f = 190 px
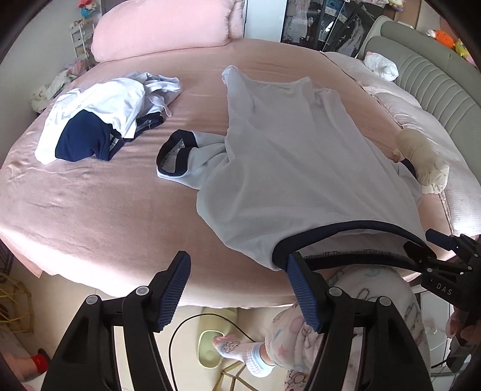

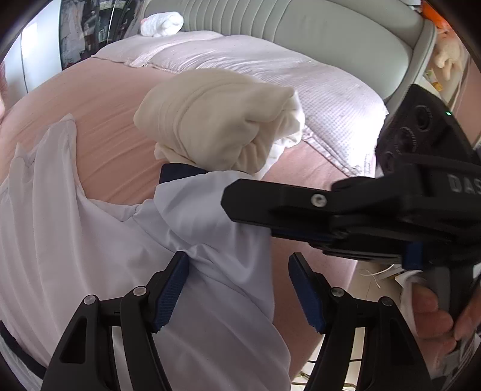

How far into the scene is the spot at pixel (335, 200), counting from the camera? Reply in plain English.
The depth is 6.8 cm.
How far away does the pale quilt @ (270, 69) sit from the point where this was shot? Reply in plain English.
It's about 33.9 cm away.
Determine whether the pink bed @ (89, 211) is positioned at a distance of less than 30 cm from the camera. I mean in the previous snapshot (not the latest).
yes
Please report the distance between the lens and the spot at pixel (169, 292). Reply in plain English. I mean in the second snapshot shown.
The spot at pixel (169, 292) sits about 8.4 cm away.
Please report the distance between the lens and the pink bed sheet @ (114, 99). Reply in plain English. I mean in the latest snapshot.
Approximately 27.0 cm.
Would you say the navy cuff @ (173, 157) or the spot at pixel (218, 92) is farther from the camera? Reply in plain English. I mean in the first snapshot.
The spot at pixel (218, 92) is deeper.
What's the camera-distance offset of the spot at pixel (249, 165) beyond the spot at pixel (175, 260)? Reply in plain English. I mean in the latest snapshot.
I'd say 4.5 cm.
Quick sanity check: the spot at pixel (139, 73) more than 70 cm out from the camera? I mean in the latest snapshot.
no
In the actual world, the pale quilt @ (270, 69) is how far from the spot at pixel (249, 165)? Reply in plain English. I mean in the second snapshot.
The distance is about 34.5 cm.
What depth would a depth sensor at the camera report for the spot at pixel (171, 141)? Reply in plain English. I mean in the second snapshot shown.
Its depth is about 13.9 cm.
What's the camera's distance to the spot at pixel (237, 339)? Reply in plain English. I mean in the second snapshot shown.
The spot at pixel (237, 339) sits about 10.1 cm away.
